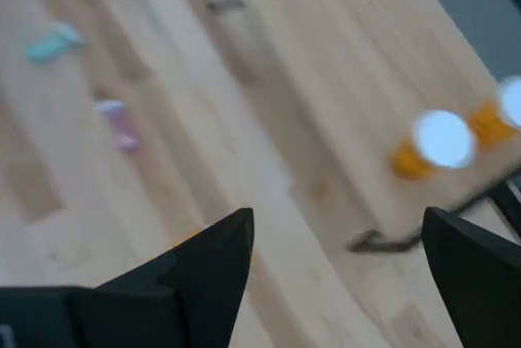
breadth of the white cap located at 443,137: 5 cm
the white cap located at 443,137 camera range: 25 cm
